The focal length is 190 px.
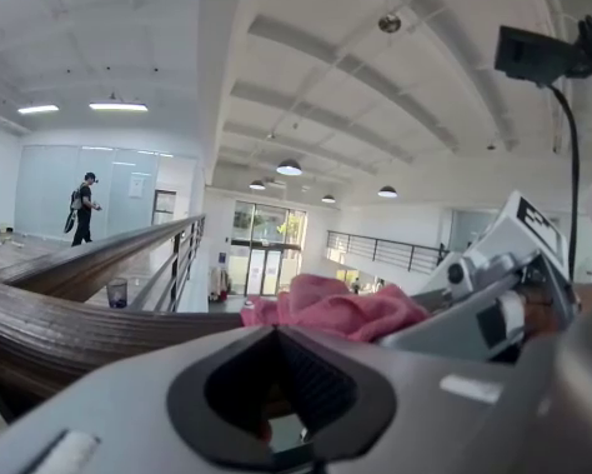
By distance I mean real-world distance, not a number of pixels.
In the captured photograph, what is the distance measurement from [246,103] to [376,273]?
634.5 cm

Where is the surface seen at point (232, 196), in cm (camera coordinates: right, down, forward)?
(-247.8, -159.7, 702.2)

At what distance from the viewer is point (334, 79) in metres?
2.727

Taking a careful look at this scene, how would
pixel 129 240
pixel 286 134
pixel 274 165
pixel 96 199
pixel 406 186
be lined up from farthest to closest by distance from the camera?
pixel 274 165, pixel 406 186, pixel 286 134, pixel 96 199, pixel 129 240

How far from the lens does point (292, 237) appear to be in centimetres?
853.2

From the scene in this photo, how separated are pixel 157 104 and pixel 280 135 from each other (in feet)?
10.621

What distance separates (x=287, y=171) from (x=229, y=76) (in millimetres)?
2108

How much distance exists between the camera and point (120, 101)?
1.903 m

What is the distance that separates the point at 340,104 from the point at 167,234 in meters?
4.199

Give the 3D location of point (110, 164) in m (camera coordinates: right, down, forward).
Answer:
(-4.098, -1.634, 2.823)

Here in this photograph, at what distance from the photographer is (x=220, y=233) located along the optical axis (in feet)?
23.142

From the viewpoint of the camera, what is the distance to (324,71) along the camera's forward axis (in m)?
2.575

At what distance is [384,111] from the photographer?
3475mm

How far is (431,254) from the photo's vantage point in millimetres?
4950

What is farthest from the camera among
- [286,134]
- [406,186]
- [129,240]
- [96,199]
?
[406,186]

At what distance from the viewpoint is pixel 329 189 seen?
313.89 inches

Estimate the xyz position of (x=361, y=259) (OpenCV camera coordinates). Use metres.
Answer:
(2.494, 0.852, 7.025)

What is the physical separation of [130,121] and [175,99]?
126.8cm

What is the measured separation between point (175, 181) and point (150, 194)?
270.5 cm

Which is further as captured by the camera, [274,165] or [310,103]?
[274,165]

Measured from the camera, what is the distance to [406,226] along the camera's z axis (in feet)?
18.824

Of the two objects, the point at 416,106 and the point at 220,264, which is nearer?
the point at 416,106

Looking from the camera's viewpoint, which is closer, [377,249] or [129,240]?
[129,240]
